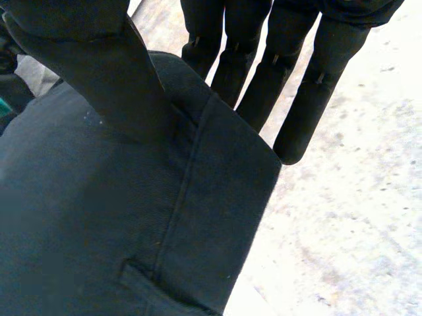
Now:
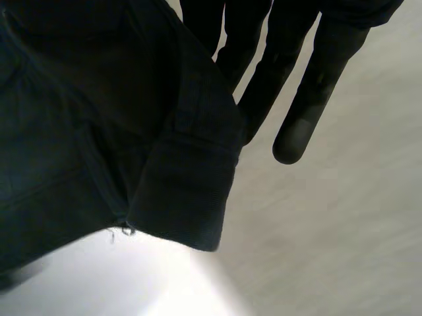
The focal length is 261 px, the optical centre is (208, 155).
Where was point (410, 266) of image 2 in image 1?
out of view
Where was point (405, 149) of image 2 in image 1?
out of view
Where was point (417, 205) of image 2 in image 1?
out of view
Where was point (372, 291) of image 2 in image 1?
out of view
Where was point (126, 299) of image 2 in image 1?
out of view
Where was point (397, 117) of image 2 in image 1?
out of view
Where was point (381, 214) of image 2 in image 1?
out of view
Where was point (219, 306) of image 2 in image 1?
out of view
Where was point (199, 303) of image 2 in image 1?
out of view
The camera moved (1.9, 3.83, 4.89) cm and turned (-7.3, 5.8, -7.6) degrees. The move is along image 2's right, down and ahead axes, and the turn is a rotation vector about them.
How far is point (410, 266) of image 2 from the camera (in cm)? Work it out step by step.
In image 1: out of view, so can't triangulate
Depth ≈ 48.0 cm
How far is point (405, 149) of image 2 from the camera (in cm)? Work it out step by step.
In image 1: out of view, so can't triangulate
Depth ≈ 48.8 cm
